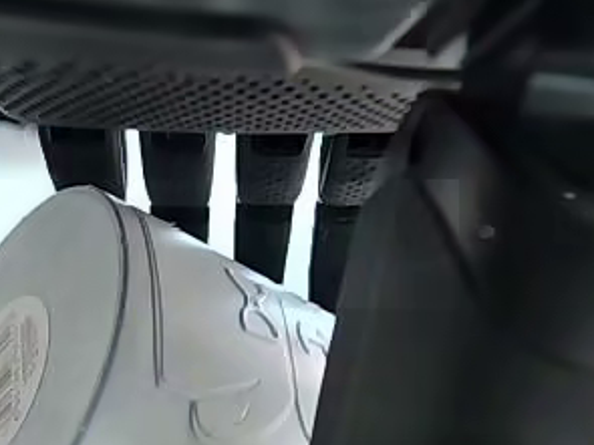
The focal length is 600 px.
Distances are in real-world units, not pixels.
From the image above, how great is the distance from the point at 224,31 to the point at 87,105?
39 mm

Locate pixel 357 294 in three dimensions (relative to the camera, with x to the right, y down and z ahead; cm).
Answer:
(0.6, 0.7, 6.1)

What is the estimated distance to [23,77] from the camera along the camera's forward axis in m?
0.077

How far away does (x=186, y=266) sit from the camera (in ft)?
0.321

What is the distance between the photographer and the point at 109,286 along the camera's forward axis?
87 mm

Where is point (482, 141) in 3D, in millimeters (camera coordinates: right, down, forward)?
(14, -6, 51)

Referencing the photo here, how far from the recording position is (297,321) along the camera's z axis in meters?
0.110

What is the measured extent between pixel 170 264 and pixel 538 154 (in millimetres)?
62

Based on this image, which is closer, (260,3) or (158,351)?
(260,3)

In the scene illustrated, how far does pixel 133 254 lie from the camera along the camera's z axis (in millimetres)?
93

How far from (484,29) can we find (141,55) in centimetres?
3.0

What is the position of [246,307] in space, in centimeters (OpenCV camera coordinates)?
(-0.9, 1.4, 10.2)

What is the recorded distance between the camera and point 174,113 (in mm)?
89

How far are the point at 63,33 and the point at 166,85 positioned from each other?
2.4 centimetres

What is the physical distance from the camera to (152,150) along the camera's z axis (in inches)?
5.16

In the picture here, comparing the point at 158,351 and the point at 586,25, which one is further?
the point at 158,351

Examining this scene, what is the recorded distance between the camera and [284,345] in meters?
0.102

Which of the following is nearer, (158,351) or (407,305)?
(407,305)

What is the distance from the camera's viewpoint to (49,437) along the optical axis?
0.078 metres

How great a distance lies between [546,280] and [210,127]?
0.202ft

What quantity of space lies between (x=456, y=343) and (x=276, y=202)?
0.327ft
